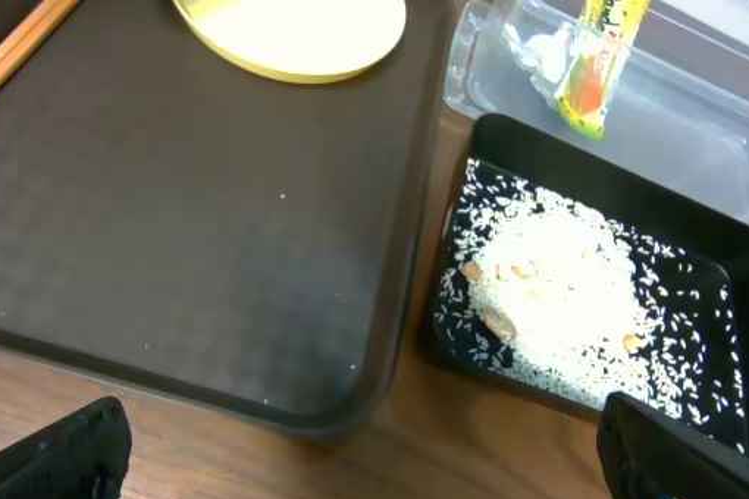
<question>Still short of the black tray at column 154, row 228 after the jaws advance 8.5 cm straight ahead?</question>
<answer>Yes</answer>
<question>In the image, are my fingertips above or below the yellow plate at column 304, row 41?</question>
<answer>Below</answer>
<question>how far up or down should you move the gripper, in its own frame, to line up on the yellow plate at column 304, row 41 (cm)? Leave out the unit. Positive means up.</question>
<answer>7.3</answer>
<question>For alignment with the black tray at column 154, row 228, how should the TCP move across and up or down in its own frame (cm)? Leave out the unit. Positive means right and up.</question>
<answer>-11.8, -2.7</answer>
